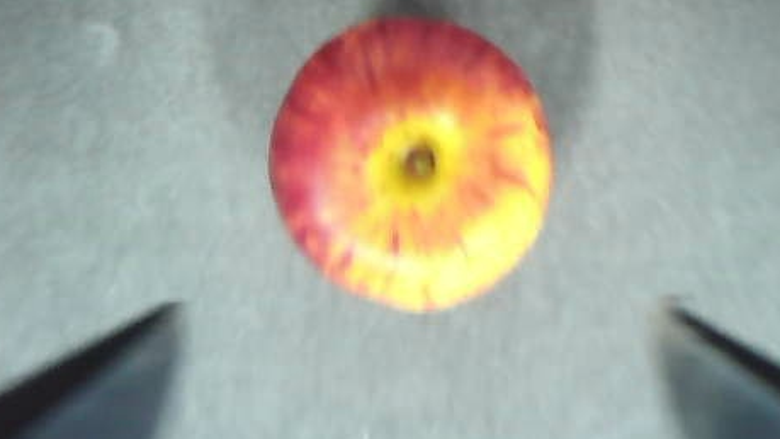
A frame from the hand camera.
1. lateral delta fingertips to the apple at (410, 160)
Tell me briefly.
Just about 0.4 cm left.
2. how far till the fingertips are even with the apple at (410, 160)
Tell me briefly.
5.7 cm along the approach axis.
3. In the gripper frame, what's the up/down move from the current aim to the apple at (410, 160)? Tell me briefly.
You need 0.9 cm up.
